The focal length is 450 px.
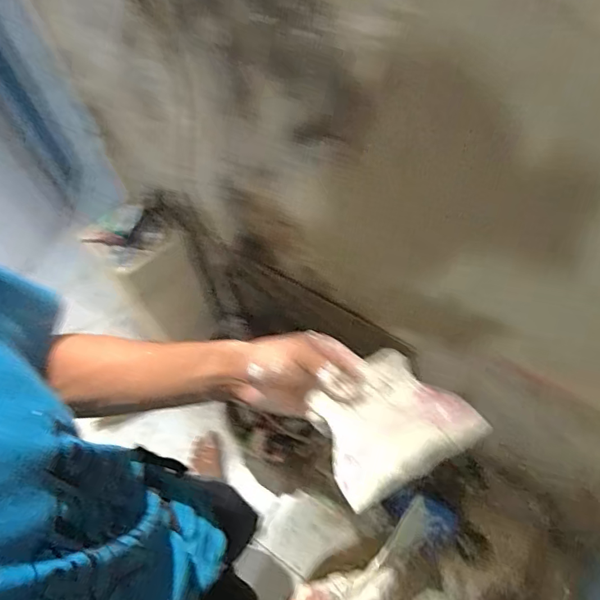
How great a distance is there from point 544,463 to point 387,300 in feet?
1.905

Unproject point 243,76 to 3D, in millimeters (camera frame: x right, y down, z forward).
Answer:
(-93, -368, 739)

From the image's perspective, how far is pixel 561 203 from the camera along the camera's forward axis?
23.86 inches

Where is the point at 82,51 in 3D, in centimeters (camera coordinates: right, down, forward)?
(-45.8, -52.2, 94.4)

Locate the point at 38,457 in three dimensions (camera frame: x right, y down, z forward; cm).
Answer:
(-16.3, 9.8, 28.0)

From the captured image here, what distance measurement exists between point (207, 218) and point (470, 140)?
2.335 ft

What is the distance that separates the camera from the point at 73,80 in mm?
1054

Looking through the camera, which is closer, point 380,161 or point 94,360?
point 94,360

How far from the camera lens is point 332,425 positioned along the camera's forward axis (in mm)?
391

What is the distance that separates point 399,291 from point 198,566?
61.4cm

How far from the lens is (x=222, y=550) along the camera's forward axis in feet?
1.721

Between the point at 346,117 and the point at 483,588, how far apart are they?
1.290 meters

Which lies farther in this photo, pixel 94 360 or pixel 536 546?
pixel 536 546

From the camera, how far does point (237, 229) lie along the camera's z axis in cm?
112.8

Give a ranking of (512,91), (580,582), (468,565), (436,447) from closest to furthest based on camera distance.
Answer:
(436,447)
(512,91)
(580,582)
(468,565)

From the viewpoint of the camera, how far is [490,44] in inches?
19.61

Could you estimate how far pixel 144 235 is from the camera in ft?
3.891

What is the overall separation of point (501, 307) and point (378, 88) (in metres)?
0.431

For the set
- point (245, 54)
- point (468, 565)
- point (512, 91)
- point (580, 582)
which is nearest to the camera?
point (512, 91)

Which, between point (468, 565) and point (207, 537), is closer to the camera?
point (207, 537)

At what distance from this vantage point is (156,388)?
0.452 metres

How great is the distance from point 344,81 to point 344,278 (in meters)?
0.448

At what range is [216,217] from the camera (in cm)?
112.9
